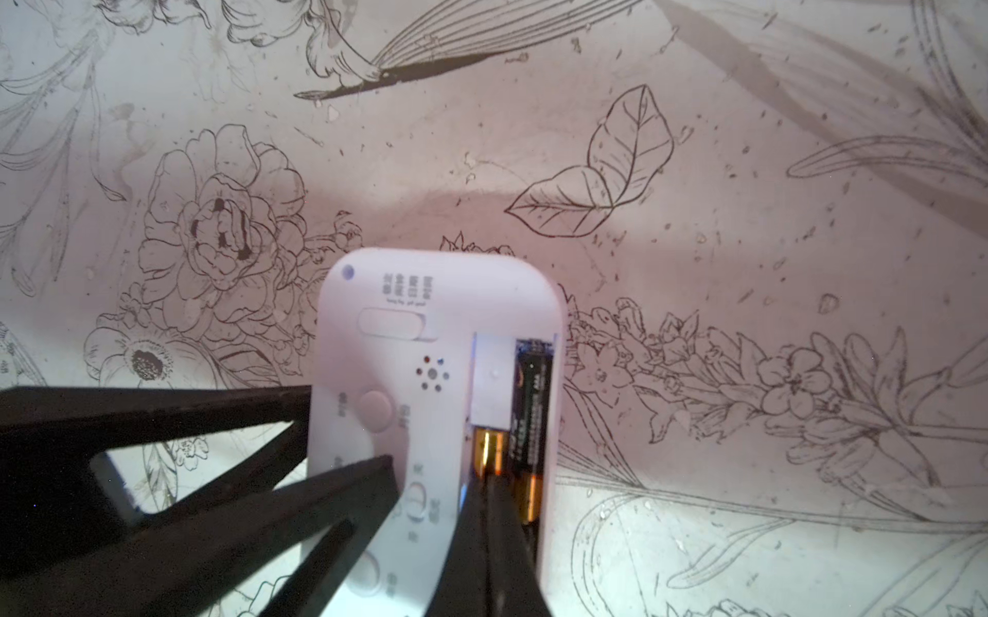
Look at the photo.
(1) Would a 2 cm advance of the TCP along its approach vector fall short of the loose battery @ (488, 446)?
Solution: no
